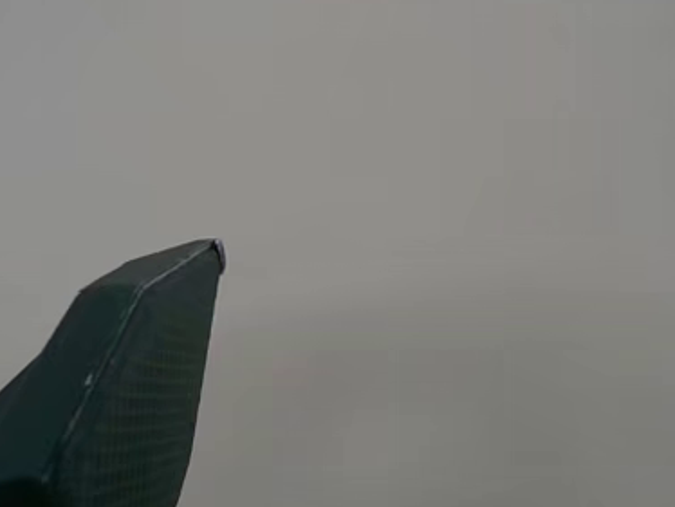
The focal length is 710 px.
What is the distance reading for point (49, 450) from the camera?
2.33 inches

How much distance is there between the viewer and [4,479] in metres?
0.058

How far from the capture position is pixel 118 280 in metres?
0.075

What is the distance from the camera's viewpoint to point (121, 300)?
7.2 centimetres

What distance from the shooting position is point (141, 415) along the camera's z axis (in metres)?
0.072

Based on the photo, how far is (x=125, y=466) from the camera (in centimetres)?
6.9

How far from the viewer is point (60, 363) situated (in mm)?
66
